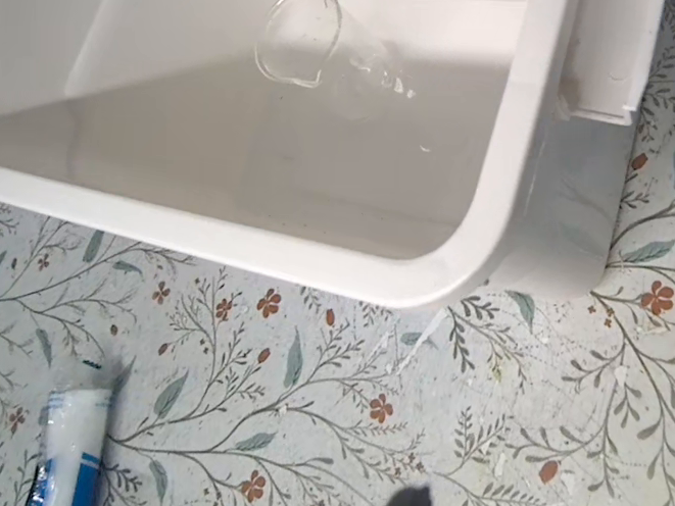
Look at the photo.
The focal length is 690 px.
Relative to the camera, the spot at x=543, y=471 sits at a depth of 33.8 cm.
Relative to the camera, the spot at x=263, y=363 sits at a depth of 46.1 cm.
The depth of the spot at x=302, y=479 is 42.5 cm.
